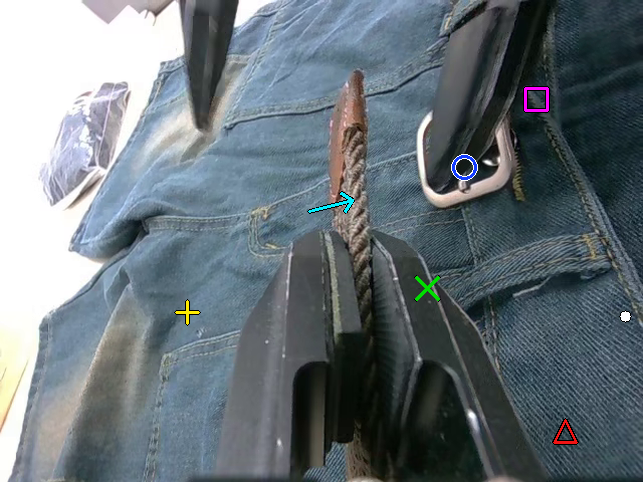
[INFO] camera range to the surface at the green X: 68 mm.
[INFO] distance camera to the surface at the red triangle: 107 mm.
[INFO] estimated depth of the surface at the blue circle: 127 mm.
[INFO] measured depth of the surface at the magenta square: 147 mm.
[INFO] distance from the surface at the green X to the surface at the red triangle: 76 mm.
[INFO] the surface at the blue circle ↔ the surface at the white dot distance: 62 mm.
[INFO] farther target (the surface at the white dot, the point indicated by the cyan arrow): The surface at the white dot.
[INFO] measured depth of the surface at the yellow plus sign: 253 mm.
